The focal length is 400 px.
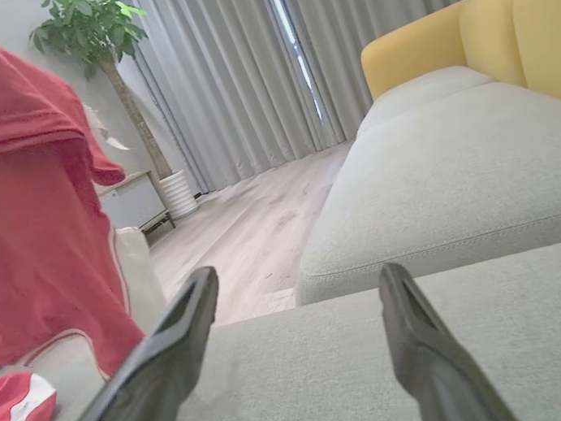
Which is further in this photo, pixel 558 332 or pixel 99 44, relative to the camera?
pixel 99 44

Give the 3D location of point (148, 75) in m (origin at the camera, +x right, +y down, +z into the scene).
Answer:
(-1.269, -1.283, 3.994)

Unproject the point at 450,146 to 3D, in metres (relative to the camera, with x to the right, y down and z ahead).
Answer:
(0.319, -0.119, 0.752)

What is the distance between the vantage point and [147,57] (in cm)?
393.3

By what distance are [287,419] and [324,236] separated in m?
0.408

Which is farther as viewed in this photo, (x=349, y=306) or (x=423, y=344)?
(x=349, y=306)

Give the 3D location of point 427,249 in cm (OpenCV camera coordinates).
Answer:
(19.0, 5.0, 50.9)

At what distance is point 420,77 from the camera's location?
230.7 centimetres

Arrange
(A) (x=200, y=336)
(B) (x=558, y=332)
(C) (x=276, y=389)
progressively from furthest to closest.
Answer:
(C) (x=276, y=389) > (B) (x=558, y=332) > (A) (x=200, y=336)

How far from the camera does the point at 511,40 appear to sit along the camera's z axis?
1.351 meters

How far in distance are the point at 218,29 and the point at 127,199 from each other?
181.5cm

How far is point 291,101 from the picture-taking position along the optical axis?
371.1cm

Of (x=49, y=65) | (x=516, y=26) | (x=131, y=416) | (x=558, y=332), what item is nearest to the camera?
(x=131, y=416)

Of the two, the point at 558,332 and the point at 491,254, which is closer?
the point at 558,332

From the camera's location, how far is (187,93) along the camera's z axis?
3.955 m

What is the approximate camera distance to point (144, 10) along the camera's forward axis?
3.794m

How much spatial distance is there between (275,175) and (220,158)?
828 mm

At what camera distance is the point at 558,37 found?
3.056ft

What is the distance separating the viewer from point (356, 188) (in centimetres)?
78.0

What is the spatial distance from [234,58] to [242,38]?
184 millimetres

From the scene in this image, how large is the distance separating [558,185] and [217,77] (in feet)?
12.037

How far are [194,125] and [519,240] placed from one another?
12.613 ft

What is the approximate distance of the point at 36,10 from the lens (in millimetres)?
3091
